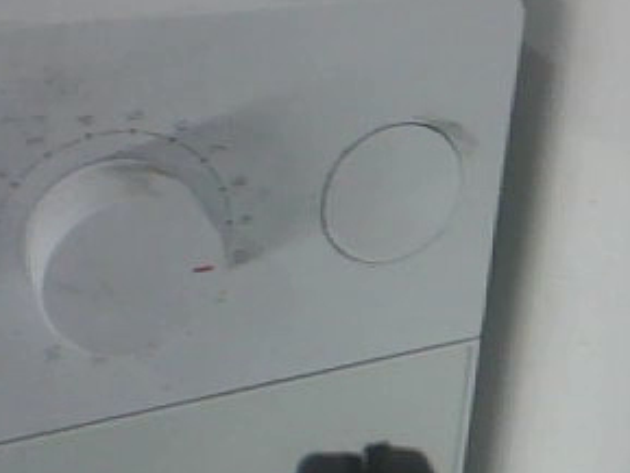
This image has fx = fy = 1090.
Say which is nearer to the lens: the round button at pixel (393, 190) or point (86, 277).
point (86, 277)
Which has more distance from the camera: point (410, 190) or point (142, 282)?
point (410, 190)
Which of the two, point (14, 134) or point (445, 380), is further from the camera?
point (445, 380)
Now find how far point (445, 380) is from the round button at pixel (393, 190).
6.4 cm
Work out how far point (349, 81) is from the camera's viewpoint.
23.5 cm
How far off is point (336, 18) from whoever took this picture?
22.8 cm
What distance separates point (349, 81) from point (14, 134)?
7.0 cm
